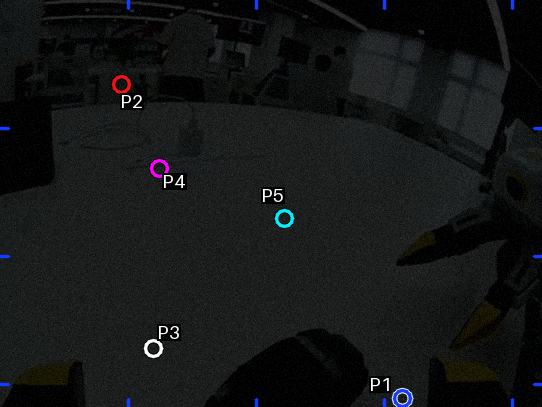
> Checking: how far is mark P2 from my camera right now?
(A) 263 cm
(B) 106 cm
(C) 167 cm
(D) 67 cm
A
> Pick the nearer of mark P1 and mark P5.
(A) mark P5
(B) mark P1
B
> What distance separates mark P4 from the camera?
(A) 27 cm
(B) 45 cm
B
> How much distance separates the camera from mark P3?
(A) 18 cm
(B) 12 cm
A
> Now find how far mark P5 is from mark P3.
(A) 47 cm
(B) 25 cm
B
